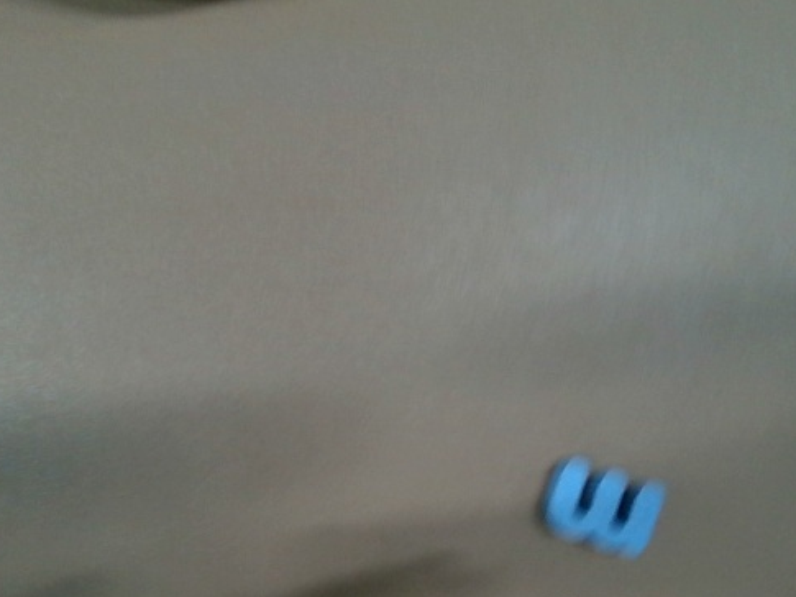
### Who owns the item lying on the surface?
I can't tell who owns it from the photo.

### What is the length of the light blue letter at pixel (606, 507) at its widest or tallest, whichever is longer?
Looks like 40 mm.

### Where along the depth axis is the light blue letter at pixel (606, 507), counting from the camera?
Maybe 212 mm.

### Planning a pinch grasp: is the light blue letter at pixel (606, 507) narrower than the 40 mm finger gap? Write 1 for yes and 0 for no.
1

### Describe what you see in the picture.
A small light blue piece shaped like a letter W or M lies toward the bottom right of a plain, slightly shiny grey-brown surface, with dark shadowy patches at the edges.

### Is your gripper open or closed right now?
I can't tell, because the gripper's fingers aren't clearly visible in this view.

